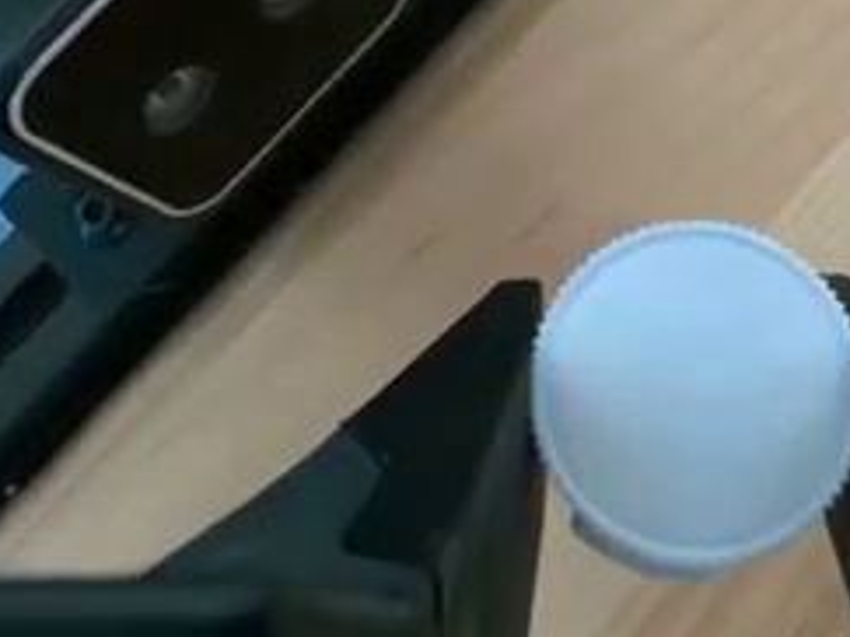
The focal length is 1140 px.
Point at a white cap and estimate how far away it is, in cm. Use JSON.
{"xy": [697, 372], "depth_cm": 9.0}
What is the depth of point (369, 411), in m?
0.077
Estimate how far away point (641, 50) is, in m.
0.159
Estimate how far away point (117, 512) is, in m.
0.151
